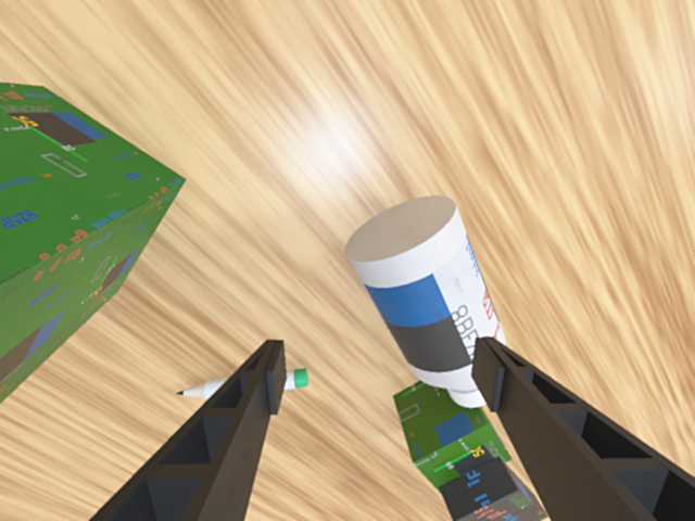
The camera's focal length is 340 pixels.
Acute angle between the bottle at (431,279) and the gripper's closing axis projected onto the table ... 64°
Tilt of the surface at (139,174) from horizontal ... 90°
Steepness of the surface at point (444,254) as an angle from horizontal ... 22°
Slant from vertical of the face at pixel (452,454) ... 90°
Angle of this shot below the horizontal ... 65°
